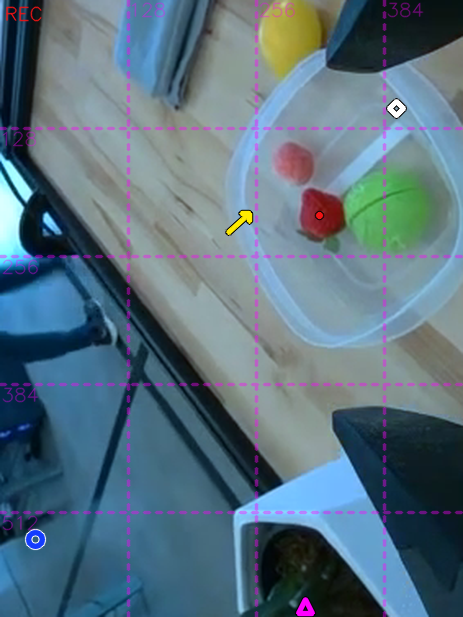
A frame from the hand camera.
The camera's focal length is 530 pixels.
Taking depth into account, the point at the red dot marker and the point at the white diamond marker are 3.3in apart.
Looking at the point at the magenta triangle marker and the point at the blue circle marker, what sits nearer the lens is the point at the magenta triangle marker.
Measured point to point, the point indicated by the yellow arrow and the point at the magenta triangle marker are 10.1in apart.
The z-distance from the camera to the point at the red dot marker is 14.2in.
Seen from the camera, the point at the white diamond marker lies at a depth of 13.0in.
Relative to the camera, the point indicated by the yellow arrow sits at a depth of 15.6in.
